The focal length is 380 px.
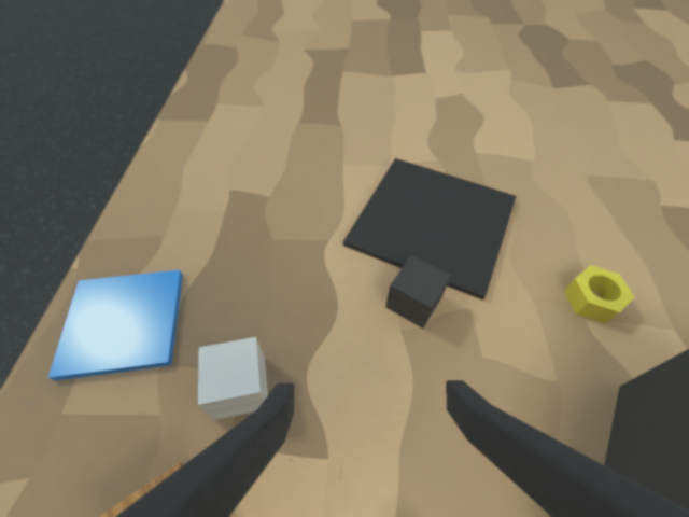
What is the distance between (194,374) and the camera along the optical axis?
9.17 inches

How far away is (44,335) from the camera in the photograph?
247 mm

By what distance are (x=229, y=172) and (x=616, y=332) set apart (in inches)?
12.67

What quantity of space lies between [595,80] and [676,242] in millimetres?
243

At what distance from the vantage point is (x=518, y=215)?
314mm

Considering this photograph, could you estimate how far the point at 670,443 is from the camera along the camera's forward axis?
0.17 m

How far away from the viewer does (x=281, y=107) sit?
1.320 feet

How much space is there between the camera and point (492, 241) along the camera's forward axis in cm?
29.1

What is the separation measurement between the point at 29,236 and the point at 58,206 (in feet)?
0.43

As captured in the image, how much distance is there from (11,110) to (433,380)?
202.0 cm

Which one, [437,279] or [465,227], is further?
[465,227]

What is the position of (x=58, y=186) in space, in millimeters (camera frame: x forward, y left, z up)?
(1277, 958, 240)

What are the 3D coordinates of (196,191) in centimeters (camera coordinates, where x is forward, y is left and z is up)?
(32.7, 12.7, 5.8)

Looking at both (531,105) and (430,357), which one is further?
(531,105)

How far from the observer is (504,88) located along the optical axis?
429 millimetres

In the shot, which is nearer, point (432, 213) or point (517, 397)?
point (517, 397)

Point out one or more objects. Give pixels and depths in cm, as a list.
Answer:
- block [417, 291]: 23.6 cm
- nut [603, 287]: 26.5 cm
- tile [120, 325]: 24.5 cm

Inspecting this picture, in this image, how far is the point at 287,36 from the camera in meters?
0.50
